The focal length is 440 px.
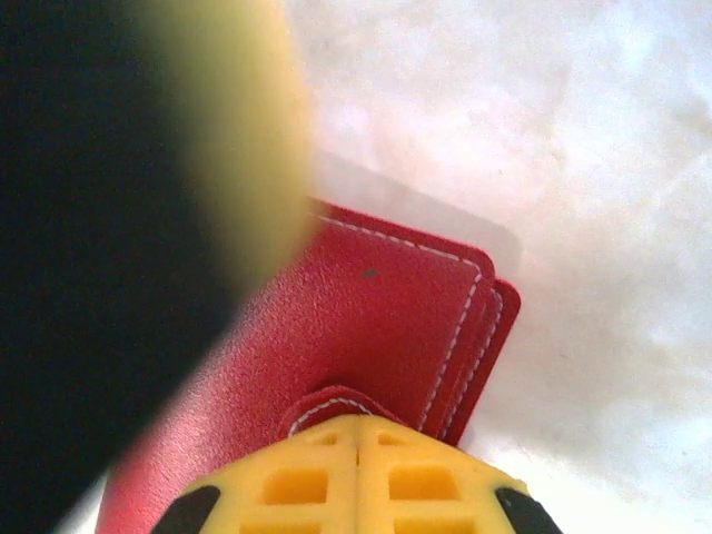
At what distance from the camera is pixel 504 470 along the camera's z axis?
9.8 centimetres

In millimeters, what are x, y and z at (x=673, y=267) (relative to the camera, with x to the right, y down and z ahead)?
(63, -1, 86)

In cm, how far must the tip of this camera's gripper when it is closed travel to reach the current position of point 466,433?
2.5

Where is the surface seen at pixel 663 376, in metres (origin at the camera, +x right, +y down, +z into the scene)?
(0.063, 0.022, 0.089)

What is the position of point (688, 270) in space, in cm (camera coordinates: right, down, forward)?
(6.6, 0.0, 8.6)

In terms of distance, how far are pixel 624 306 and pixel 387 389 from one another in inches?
2.02

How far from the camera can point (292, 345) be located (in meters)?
0.09

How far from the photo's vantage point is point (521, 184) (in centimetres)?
8.9

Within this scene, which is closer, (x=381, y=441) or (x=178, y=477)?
(x=381, y=441)

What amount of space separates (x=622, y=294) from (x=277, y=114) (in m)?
0.08

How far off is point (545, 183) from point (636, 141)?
1.8 cm

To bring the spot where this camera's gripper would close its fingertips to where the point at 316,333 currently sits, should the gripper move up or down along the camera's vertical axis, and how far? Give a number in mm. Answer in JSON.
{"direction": "up", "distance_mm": 23}

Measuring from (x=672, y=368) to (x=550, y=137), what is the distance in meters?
0.05

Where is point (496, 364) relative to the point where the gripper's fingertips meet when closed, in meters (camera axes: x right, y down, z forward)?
(0.030, -0.015, 0.002)

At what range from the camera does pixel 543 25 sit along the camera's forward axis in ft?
0.28

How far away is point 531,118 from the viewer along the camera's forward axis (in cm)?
8.7

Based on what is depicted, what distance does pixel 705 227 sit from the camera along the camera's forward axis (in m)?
0.08

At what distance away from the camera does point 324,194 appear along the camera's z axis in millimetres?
97

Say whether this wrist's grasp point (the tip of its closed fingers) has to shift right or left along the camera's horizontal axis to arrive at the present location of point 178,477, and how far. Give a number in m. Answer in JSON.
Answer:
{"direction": "left", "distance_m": 0.042}

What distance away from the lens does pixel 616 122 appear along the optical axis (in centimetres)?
8.5

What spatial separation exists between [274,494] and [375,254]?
0.154ft

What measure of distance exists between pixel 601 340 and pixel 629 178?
0.03 metres

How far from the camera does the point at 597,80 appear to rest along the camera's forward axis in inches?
3.32
